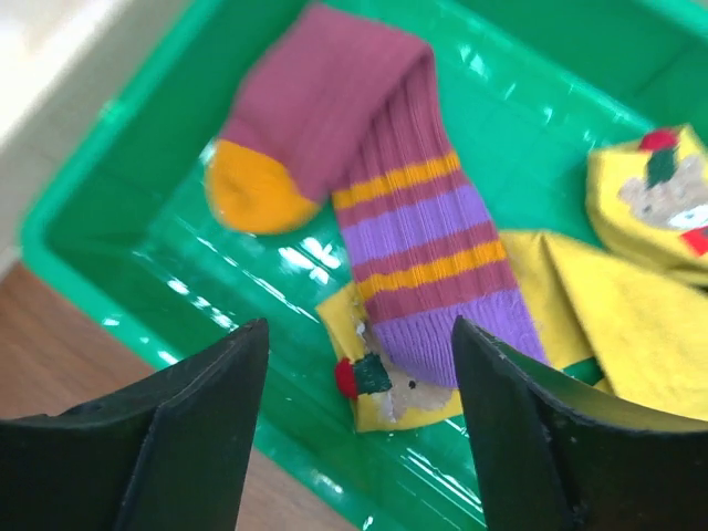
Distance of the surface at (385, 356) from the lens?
0.210 meters
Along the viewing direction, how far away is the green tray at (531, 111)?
0.229 meters
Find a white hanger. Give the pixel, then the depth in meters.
I can't see the white hanger here.
